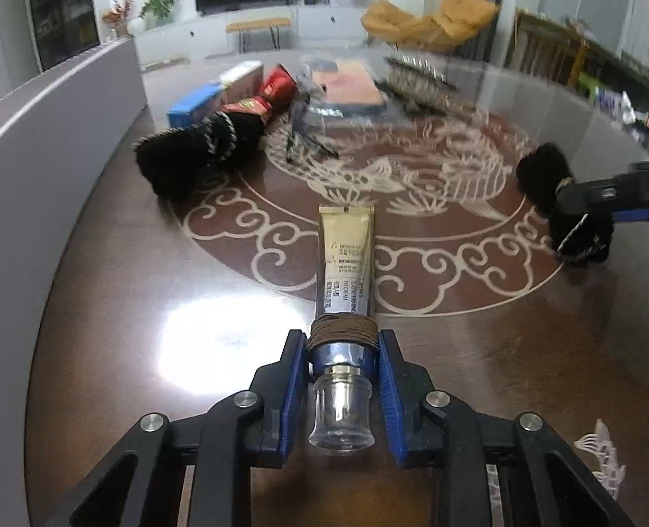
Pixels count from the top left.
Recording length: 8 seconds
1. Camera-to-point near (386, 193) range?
around 21.2cm
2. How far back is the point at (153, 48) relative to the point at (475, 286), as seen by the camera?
around 176.7cm
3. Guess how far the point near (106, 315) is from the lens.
around 14.1cm
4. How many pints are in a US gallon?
There are eight pints in a US gallon.
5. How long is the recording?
The recording is 8 seconds long.
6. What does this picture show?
A black and blue gripper holds a gold tube with a clear cap above a shiny brown table with a pale decorative design and various items on it.
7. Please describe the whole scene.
A gripper with blue-lined jaws is holding a tube over a glossy brown table that has a pale scrollwork pattern in its middle. Small boxes, a red packet, plastic-wrapped items and fuzzy black objects lie around the pattern. A curved pale surface runs along the left, and yellow-orange seating and white cabinets are in the background.
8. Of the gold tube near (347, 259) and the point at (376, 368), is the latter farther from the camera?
nope
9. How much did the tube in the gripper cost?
Can't tell from the photo.
